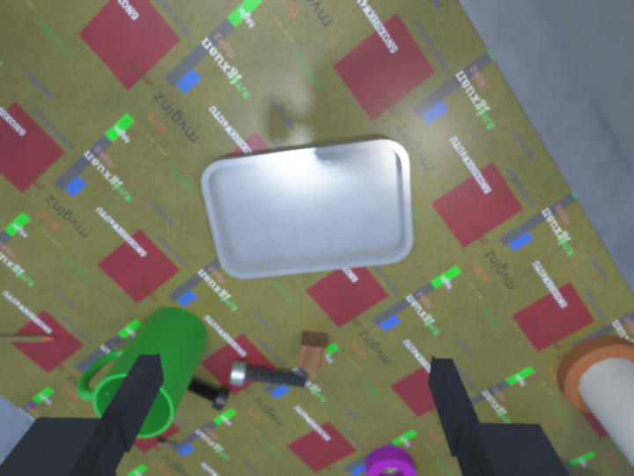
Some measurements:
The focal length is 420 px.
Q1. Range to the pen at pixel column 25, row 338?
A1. 46 centimetres or so.

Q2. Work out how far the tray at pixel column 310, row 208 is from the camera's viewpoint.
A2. That's 40 centimetres.

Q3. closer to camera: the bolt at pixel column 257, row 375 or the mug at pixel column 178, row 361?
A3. Pretty sure it's the mug.

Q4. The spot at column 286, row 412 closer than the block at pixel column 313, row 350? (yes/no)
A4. no

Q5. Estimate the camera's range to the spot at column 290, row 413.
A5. About 50 centimetres.

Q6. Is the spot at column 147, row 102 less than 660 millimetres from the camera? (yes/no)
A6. yes

